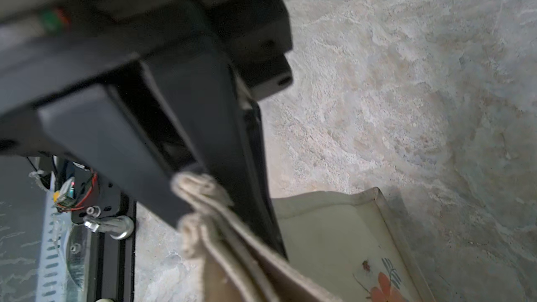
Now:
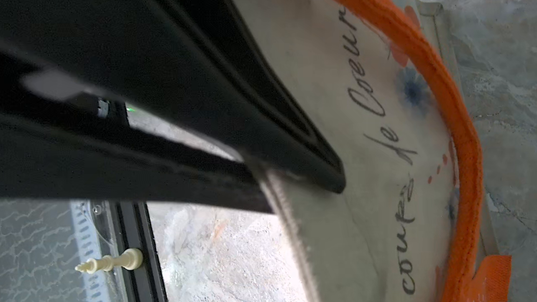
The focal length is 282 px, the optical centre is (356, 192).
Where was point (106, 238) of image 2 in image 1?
[76, 281]
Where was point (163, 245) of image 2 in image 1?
[142, 301]
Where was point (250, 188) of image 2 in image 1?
moved
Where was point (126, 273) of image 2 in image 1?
out of view
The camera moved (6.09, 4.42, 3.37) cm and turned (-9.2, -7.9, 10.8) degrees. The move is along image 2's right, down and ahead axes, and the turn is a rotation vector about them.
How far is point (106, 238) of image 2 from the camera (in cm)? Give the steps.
Same point in image 1: (76, 281)
Lens distortion: small
With the camera's turn undone = (76, 281) rotated by (9.2, 7.9, -10.8) degrees = (168, 266)
Parallax in x = 168 - 106 = 62 px
Pixels from centre = 168 - 356 = -188 px
Depth = (focal length · move right - pixels from centre · move ahead) / parallax = (282 · 6.09 - (-188) · 3.37) / 62 = (1717.38 - (-633.56)) / 62 = 2350.94 / 62 = 37.9 cm
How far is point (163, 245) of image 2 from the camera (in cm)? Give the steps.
Same point in image 1: (142, 301)
Lens distortion: small, but non-square pixels can throw off triangulation
Depth by eye ≈ 36.7 cm
